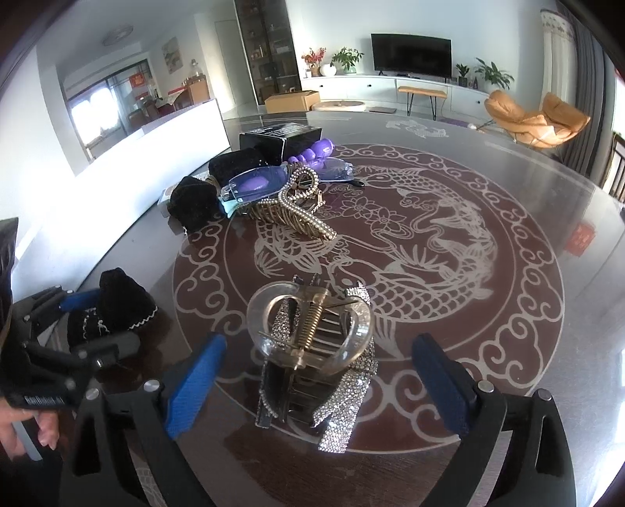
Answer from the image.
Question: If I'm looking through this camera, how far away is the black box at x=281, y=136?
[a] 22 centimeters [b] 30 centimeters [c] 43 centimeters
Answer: [a]

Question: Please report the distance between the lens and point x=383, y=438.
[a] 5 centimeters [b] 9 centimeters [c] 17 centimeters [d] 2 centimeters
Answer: [b]

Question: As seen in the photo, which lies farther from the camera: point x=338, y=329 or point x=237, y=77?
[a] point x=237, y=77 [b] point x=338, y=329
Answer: [a]

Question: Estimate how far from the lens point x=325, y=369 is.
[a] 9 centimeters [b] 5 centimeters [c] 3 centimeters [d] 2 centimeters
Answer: [a]

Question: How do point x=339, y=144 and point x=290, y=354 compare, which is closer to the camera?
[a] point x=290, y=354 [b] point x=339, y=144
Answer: [a]

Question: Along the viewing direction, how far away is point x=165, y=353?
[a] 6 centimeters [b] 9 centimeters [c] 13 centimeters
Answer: [c]

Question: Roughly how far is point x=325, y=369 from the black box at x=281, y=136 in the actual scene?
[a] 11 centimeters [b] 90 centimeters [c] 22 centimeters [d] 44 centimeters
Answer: [c]

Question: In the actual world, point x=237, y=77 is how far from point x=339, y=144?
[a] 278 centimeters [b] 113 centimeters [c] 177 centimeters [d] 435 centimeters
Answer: [d]

